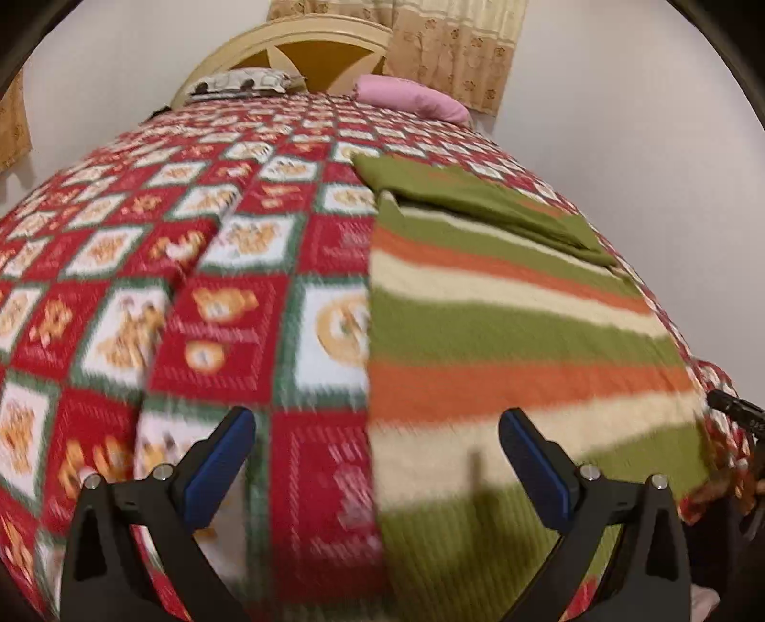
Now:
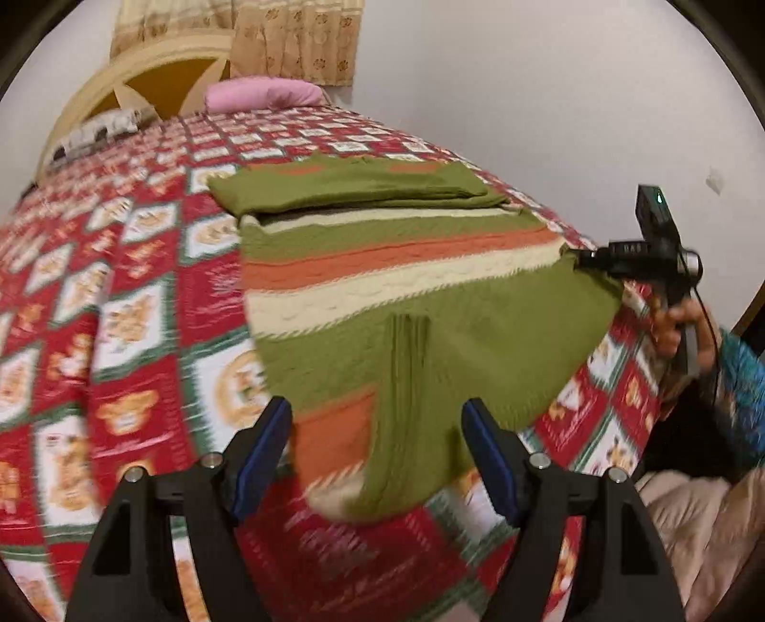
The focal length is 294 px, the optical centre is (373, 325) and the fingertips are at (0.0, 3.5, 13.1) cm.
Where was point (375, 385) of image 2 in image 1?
[464, 365]
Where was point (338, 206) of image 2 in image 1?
[468, 215]
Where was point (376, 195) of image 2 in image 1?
[503, 217]
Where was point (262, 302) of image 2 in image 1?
[385, 263]
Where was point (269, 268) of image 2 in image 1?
[398, 240]
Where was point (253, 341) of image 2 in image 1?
[368, 290]
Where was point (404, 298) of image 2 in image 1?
[509, 307]
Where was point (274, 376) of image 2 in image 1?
[377, 324]
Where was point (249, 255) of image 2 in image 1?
[382, 223]
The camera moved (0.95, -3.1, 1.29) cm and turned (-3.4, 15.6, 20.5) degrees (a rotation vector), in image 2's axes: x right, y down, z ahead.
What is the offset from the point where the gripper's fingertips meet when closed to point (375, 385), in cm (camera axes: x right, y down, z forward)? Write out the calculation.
In image 1: (464, 365)
Lens distortion: small
With the camera's turn undone = (464, 365) rotated by (3.4, -15.6, -20.5) degrees = (387, 327)
Parallax in y = 327 − 385 = -58 px
Pixels from centre = 327 − 325 = 2 px
Depth = (focal length × move down − pixels from centre × move ahead) / parallax = (294 × (-3.1) − 2 × 1.29) / (-58) = (-911.4 − 2.58) / (-58) = -913.98 / (-58) = 15.8 cm
Right of the camera = (x − centre x) × depth / focal length = (375 − 373) × 15.8 / 294 = 0.1 cm
Down from the camera = (y − centre y) × depth / focal length = (385 − 325) × 15.8 / 294 = 3.2 cm
Offset = (right, down, depth) − fingertips = (0.1, 3.2, 15.8) − (0.0, 3.5, 13.1) = (0.1, -0.3, 2.7) cm
Would closing now pinch that exact spot? no
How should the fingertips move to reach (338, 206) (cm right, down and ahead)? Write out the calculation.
In image 1: (468, 215)
Lens distortion: too large to triangulate
Depth ≈ 30.0 cm
Right of the camera ≈ -3.8 cm
Down from the camera ≈ -13.0 cm
Offset = (right, down, depth) − fingertips = (-3.8, -13.0, 30.0) − (0.0, 3.5, 13.1) = (-3.8, -16.5, 16.9) cm
Would closing now pinch that exact spot? no
